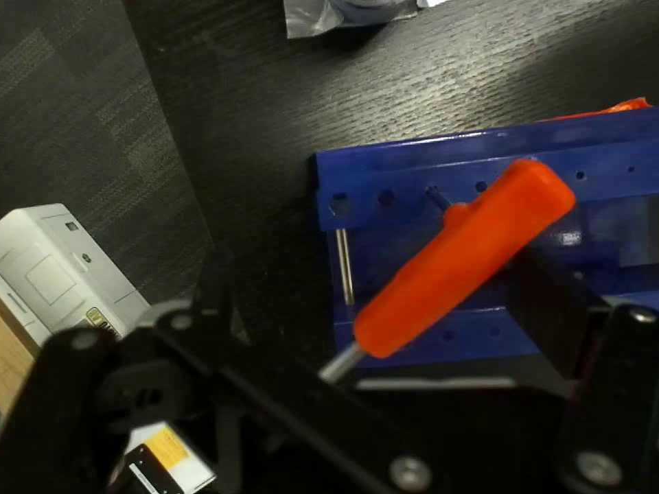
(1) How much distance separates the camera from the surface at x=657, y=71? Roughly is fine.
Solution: 33 cm
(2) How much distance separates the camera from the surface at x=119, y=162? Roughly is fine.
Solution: 137 cm
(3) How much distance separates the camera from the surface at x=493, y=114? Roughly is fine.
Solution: 34 cm
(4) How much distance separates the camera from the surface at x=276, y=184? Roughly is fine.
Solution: 35 cm
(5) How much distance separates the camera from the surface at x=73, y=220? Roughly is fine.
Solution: 139 cm
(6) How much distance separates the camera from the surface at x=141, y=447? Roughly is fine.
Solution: 95 cm
